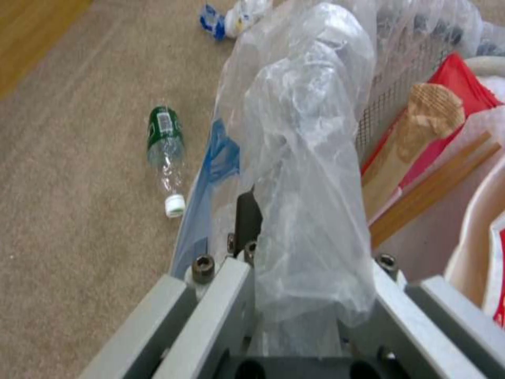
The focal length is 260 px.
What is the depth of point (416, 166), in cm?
13.5
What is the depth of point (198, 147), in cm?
46.1
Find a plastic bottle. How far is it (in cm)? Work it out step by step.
Pixel: (165, 145)
Endpoints: (149, 162), (183, 161)
Span in the image = √((183 − 149)² + (162 − 161)²) = 34 px
Actual span ≈ 5.4 cm
Distance from the camera = focal length × actual span / span in the image = 260 × 5.4 / 34 = 41.3 cm
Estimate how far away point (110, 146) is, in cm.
46.9
